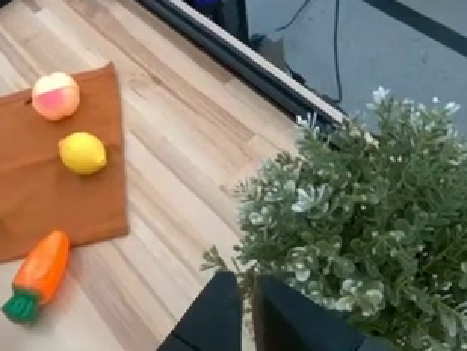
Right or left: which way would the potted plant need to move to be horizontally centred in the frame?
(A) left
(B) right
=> A
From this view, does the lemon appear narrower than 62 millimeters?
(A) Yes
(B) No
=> A
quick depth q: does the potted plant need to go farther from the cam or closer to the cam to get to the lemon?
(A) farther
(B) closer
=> A
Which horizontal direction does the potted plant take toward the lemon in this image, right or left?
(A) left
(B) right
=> A
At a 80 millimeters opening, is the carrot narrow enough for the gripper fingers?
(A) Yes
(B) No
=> A
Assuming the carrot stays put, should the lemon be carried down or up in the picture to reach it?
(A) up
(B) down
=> B
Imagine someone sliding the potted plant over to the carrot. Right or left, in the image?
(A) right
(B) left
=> B
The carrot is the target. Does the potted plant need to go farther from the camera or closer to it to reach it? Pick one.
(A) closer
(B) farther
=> B
